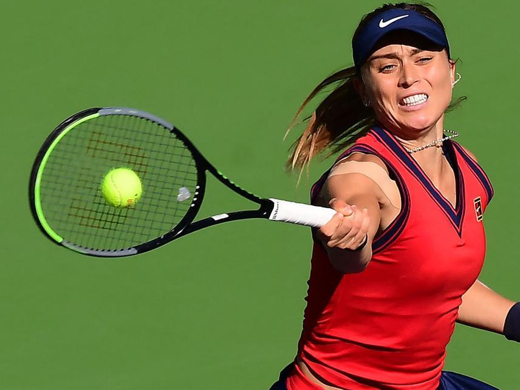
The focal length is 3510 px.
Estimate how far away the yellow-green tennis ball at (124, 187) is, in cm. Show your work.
Endpoints: (100, 187), (142, 187)
Actual size ≈ 17.3 cm
Size in the image = 142 − 100 = 42 px
Depth = focal length × actual size ÷ size in the image = 3510 × 17.3 ÷ 42 = 1445.8 cm
